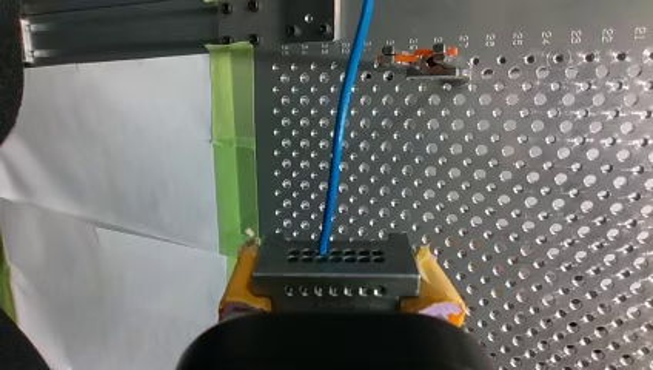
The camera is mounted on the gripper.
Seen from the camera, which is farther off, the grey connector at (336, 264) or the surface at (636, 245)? the surface at (636, 245)
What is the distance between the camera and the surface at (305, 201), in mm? approx. 451 mm
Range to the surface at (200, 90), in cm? approx. 47.6 cm
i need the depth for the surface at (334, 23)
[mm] approx. 404 mm
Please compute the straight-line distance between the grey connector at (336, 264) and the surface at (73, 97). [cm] approx. 55.0 cm
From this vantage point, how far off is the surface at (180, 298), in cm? approx. 54.5 cm
